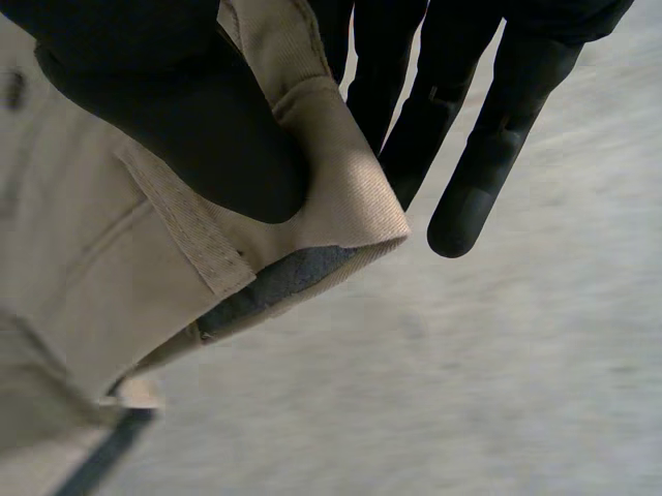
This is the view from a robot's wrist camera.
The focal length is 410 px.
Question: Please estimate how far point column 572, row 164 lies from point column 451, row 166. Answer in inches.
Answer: About 8.2 inches

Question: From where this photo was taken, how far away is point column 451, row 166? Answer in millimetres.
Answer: About 634 millimetres

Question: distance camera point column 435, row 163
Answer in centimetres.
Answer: About 63.4 centimetres

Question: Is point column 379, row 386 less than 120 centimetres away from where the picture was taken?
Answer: Yep

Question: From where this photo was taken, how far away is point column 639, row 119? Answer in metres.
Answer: About 0.693 metres

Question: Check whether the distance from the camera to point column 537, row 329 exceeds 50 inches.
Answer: Nope

